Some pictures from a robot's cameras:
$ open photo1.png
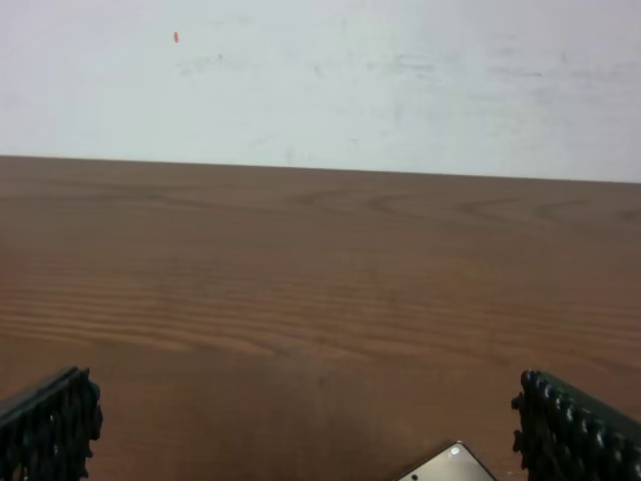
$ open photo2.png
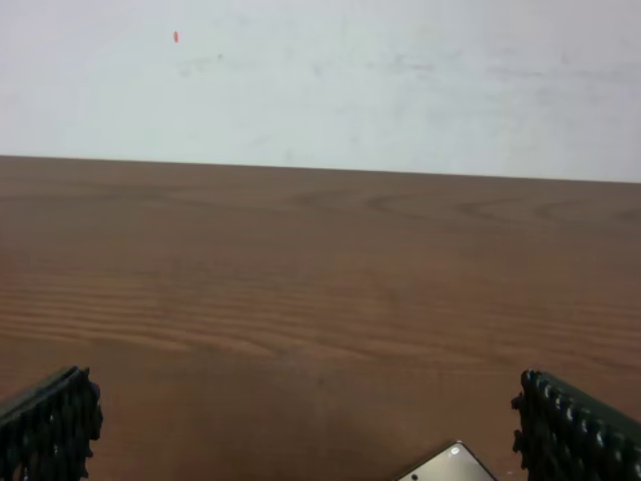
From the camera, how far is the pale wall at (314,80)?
It's roughly 55.4 centimetres from the lens.

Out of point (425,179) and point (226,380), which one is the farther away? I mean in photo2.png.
Point (425,179) is farther.

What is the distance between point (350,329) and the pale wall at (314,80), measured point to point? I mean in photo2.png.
That's roughly 34.6 centimetres.

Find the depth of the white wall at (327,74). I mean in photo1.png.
The depth is 54.9 centimetres.

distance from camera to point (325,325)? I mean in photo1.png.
34.8 centimetres or so.

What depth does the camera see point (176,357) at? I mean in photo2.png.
Close to 31.3 centimetres.

